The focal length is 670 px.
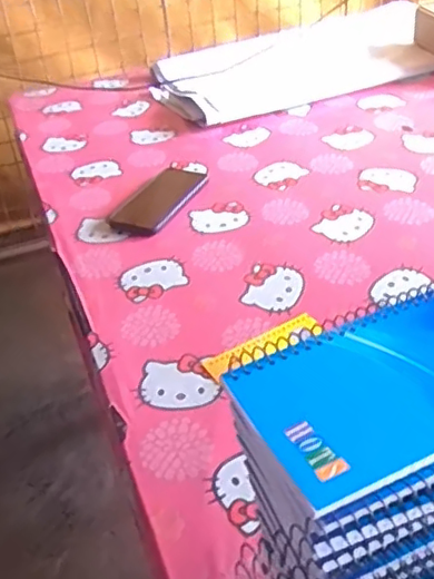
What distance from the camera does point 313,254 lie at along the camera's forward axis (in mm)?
808

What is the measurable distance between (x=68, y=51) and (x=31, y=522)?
3.557 feet

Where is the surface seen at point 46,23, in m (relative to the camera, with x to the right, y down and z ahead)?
(-0.360, -0.560, 1.371)

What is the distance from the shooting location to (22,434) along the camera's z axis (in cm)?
175.9

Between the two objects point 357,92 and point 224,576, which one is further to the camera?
point 357,92

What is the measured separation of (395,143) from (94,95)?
2.054 ft

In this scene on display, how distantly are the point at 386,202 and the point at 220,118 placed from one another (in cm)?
37.7

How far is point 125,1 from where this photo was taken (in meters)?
1.41

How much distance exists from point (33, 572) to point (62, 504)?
166mm

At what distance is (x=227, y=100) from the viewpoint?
3.826ft

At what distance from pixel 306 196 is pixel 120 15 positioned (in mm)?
760

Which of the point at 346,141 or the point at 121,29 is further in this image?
the point at 121,29

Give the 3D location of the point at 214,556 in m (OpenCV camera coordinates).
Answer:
(-0.002, 0.197, 0.509)

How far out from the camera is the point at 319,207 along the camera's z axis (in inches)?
34.99

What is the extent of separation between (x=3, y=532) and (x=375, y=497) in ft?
5.00

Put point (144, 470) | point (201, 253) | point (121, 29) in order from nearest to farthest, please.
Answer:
point (144, 470), point (201, 253), point (121, 29)

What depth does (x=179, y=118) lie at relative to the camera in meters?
1.15

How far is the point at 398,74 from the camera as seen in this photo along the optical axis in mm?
1241

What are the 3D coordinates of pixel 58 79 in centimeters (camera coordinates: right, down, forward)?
(-35.3, -46.8, 145.7)

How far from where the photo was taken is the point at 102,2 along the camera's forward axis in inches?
54.86

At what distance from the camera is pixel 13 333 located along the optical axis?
169.5 cm

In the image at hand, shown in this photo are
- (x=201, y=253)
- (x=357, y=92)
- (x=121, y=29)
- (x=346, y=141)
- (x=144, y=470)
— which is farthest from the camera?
(x=121, y=29)

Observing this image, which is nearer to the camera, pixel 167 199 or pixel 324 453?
pixel 324 453
